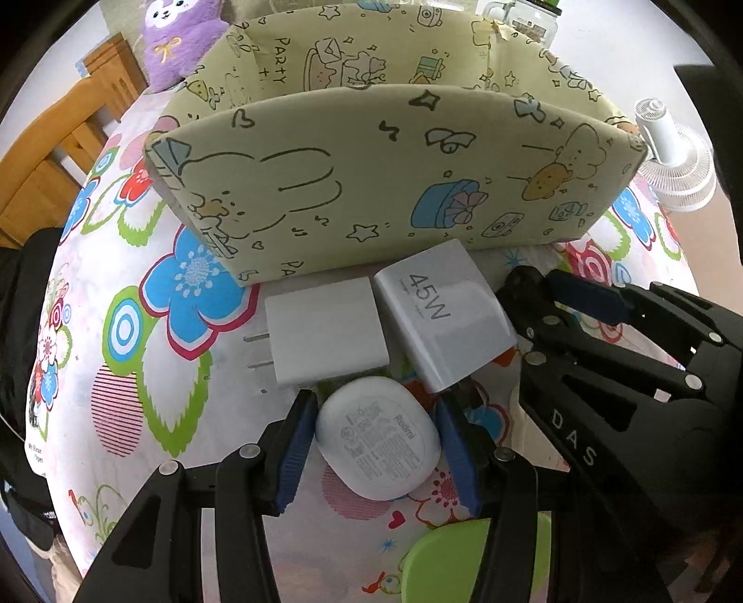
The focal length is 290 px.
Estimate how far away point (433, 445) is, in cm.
10.1
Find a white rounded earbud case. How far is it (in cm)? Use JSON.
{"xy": [379, 448], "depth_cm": 9.9}
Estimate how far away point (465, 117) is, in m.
0.058
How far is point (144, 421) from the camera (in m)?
0.116
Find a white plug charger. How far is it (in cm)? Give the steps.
Pixel: (325, 334)
Opposite edges: (270, 344), (379, 318)
Apparent size = √((379 − 270)² + (344 − 318)²) = 112 px
True size ≈ 4.5 cm
Distance = focal length × true size / apparent size = 290 × 4.5 / 112 = 11.7 cm
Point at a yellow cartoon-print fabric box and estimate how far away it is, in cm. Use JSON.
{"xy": [372, 186], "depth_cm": 8.2}
